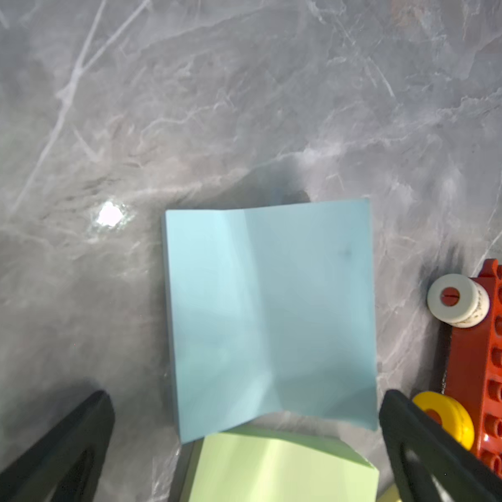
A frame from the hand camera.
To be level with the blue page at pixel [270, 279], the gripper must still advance 3.1 cm.
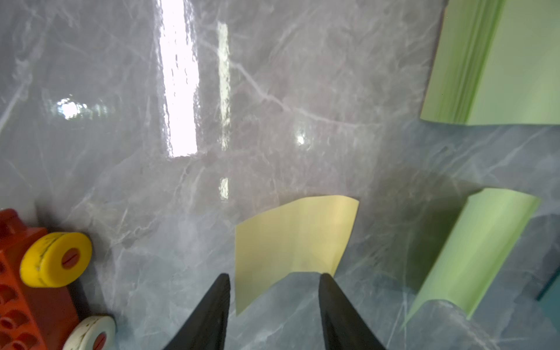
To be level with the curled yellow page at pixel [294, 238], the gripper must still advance 2.8 cm.
